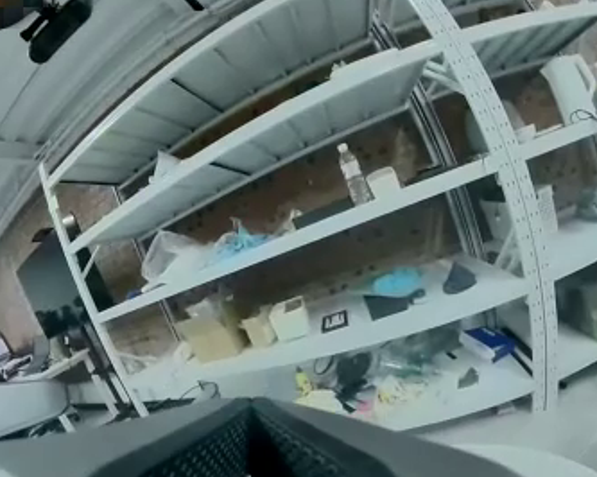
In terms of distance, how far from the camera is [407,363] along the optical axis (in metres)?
1.122

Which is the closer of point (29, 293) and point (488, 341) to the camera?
point (488, 341)

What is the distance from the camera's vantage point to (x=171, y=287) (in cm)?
102.7

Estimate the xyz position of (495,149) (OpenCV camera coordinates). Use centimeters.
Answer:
(60.9, -27.8, 74.9)

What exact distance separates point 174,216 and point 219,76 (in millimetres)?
888

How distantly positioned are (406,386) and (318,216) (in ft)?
2.613

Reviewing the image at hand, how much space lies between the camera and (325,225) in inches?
34.61

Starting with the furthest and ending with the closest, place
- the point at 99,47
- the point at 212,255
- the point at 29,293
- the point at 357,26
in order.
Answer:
1. the point at 29,293
2. the point at 99,47
3. the point at 357,26
4. the point at 212,255

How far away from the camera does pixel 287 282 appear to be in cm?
157.1

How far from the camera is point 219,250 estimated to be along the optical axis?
990 mm

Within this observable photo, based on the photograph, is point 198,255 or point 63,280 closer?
point 198,255

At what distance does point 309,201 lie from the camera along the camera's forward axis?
149.6 cm

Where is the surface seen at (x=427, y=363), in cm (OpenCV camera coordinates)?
(59.6, 54.3, 111.0)

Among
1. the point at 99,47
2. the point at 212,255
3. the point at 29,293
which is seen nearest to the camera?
the point at 212,255

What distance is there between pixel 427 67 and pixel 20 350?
527.7cm

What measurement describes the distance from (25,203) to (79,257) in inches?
71.05

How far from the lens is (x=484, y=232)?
4.224 feet

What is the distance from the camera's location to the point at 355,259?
1478 mm

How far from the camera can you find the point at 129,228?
4.383 feet

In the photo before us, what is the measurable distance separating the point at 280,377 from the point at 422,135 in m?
1.552

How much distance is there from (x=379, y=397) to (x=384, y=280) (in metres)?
0.521

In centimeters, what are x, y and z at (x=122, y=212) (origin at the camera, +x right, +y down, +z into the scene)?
(-76.0, -12.9, 102.8)
